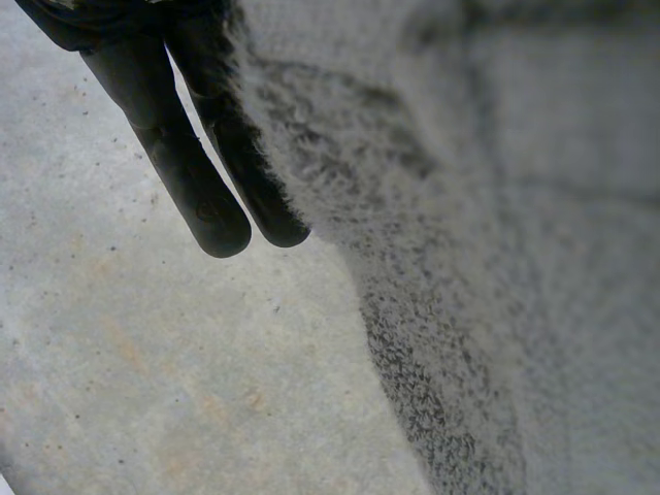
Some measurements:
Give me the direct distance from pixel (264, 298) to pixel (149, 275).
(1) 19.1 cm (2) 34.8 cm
(1) 19.1 cm

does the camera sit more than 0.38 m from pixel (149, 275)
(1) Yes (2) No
(1) Yes

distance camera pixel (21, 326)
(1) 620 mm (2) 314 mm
(1) 620 mm

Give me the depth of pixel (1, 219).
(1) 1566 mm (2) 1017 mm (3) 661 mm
(3) 661 mm

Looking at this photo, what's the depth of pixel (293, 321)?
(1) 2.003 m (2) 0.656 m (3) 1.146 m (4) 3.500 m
(2) 0.656 m

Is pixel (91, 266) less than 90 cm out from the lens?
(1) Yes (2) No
(1) Yes

